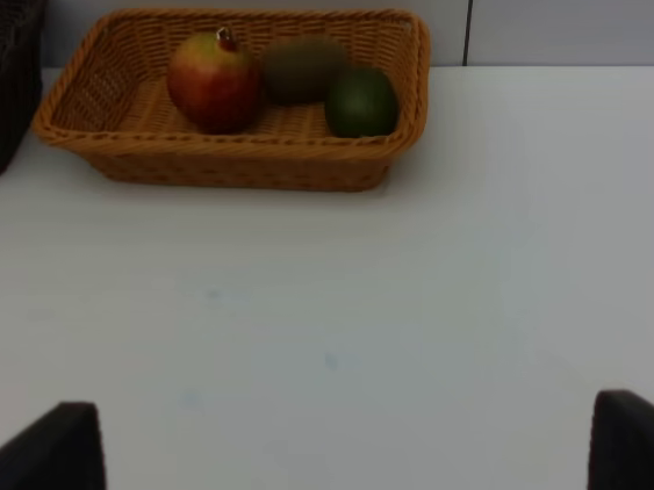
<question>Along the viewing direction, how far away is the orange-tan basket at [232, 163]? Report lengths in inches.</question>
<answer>Around 21.0 in.</answer>
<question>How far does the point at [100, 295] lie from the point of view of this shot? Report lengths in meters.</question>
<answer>Around 0.500 m.</answer>
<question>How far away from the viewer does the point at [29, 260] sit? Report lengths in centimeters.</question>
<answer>Around 52.8 cm.</answer>
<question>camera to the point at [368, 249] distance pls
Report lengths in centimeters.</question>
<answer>Around 51.8 cm.</answer>
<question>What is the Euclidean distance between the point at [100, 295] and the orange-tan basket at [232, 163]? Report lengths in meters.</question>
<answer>Around 0.137 m.</answer>
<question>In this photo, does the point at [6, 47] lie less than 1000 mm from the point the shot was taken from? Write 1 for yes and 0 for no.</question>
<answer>1</answer>
